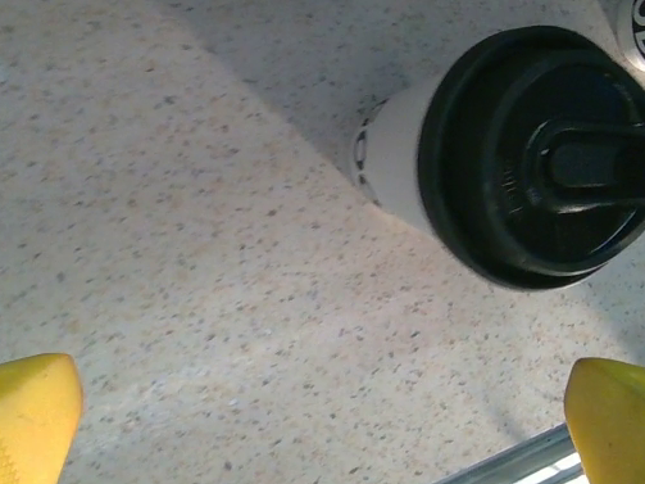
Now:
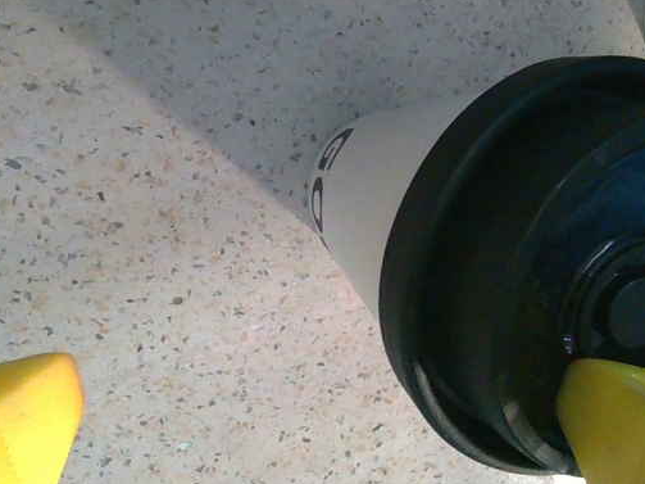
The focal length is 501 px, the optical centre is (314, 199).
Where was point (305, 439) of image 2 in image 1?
[359, 337]
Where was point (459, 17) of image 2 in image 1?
[479, 17]
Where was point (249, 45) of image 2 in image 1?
[332, 28]
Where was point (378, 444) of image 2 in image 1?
[415, 349]
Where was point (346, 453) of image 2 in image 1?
[390, 354]
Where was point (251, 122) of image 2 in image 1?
[331, 83]
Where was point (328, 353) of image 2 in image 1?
[379, 267]
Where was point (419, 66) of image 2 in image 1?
[450, 50]
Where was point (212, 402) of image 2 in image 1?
[291, 297]
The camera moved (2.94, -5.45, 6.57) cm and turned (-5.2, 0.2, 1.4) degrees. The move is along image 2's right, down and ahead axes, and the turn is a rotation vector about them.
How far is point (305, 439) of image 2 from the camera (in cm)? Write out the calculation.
Same point in image 1: (359, 337)
Lens distortion: small
Corrected for the turn = (359, 337) rotated by (5.2, -0.2, -1.4) degrees = (359, 288)
Shift in y = 288 - 439 = -151 px
Pixels from centre = 288 - 199 = 89 px
Depth = (focal length * move down - pixels from centre * move ahead) / shift = (501 * (-5.45) - 89 * 6.57) / (-151) = (-2730.45 - 584.73) / (-151) = -3315.18 / (-151) = 22.0 cm
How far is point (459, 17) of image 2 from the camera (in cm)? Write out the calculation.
Same point in image 1: (479, 17)
Lens distortion: small
Corrected for the turn = (479, 17) rotated by (5.2, -0.2, -1.4) degrees = (478, -40)
Shift in y = -40 - 17 = -57 px
Pixels from centre = -40 - 199 = -239 px
Depth = (focal length * move down - pixels from centre * move ahead) / shift = (501 * (-5.45) - (-239) * 6.57) / (-57) = (-2730.45 - (-1570.23)) / (-57) = -1160.22 / (-57) = 20.4 cm
